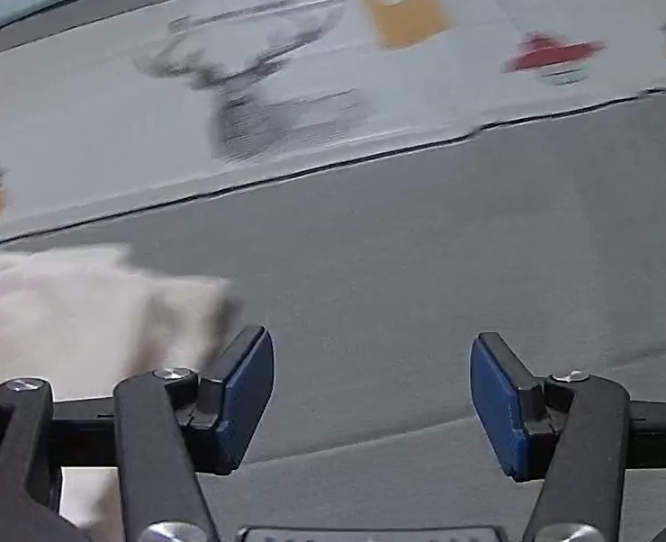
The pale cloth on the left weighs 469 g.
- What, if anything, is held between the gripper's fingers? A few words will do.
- Nothing between the fingers
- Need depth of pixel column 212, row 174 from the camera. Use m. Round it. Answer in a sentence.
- It's 0.47 m away.
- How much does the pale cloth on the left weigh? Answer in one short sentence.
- The pale cloth weighs 469 g.
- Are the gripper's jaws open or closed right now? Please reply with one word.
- Open
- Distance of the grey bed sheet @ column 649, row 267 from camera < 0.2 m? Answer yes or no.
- No.
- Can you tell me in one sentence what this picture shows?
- A black gripper with blue pads is over a grey fabric-like surface, with a pale cloth on the left and a white material printed with a deer along the top.
